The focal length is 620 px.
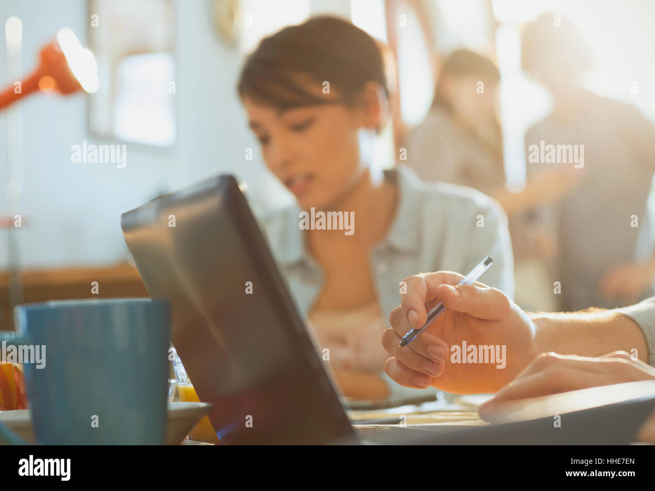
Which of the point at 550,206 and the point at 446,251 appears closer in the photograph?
the point at 446,251

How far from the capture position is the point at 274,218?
1606mm

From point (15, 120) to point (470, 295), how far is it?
5.82 feet

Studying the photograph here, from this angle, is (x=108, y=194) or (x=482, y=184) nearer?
(x=108, y=194)

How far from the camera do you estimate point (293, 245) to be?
4.88ft

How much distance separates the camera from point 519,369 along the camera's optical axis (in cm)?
63

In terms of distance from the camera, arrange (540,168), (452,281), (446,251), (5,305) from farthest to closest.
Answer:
1. (540,168)
2. (5,305)
3. (446,251)
4. (452,281)

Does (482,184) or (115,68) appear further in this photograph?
(482,184)

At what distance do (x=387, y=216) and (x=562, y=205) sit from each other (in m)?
1.36

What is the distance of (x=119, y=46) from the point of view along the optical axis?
2290 millimetres

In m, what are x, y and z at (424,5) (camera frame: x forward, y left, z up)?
(3.84, -0.60, 1.48)

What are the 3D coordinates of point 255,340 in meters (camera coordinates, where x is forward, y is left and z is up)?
(0.36, 0.04, -0.06)

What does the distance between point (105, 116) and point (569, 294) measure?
1891 mm

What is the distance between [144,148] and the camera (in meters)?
2.43

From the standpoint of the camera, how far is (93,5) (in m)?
2.19

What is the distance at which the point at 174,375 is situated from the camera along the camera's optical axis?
544mm

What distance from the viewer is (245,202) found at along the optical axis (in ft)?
1.17

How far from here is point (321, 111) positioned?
1324mm

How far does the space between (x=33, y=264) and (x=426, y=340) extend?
69.7 inches

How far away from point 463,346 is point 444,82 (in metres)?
2.40

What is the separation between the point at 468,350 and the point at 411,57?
3448mm

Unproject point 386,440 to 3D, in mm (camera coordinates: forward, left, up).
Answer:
(396, -38, -124)

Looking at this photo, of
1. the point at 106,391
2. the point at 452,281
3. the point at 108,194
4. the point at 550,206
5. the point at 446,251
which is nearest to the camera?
the point at 106,391
